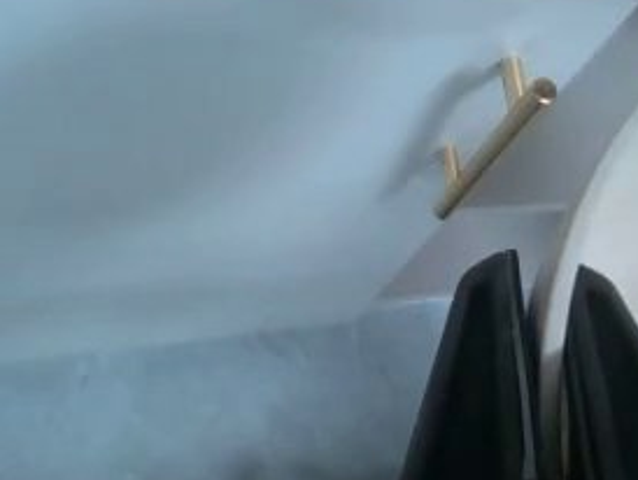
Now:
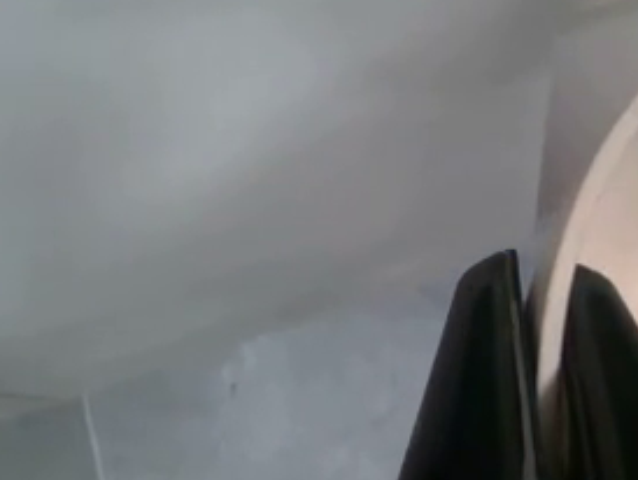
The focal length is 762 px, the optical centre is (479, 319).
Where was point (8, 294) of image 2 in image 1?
[50, 304]
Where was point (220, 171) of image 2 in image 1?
[234, 267]
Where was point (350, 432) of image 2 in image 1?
[180, 430]
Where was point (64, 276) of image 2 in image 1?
[92, 300]
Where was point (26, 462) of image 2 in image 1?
out of view
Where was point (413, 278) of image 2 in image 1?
[271, 326]
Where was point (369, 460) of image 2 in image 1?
[192, 454]
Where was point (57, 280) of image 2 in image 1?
[84, 301]
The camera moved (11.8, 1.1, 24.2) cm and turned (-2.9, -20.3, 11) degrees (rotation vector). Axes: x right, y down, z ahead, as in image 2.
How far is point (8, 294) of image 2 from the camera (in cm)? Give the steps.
In image 1: (50, 304)
Lens distortion: small
With the camera's turn undone = (50, 304) rotated by (2.9, 20.3, -11) degrees = (357, 318)
Disparity in x = 357 - 8 = 349 px
Pixels from centre = 357 - 479 = -122 px
Depth = (focal length · move right - pixels from centre · move ahead) / disparity = (762 · 11.8 - (-122) · 24.2) / 349 = (8991.6 - (-2952.4)) / 349 = 11944 / 349 = 34.2 cm
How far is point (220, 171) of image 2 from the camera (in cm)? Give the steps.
In image 1: (234, 267)
Lens distortion: small
With the camera's turn undone = (234, 267) rotated by (2.9, 20.3, -11) degrees = (501, 252)
Disparity in x = 501 - 220 = 281 px
Pixels from centre = 501 - 479 = 22 px
Depth = (focal length · move right - pixels from centre · move ahead) / disparity = (762 · 11.8 - 22 · 24.2) / 281 = (8991.6 - 532.4) / 281 = 8459.2 / 281 = 30.1 cm
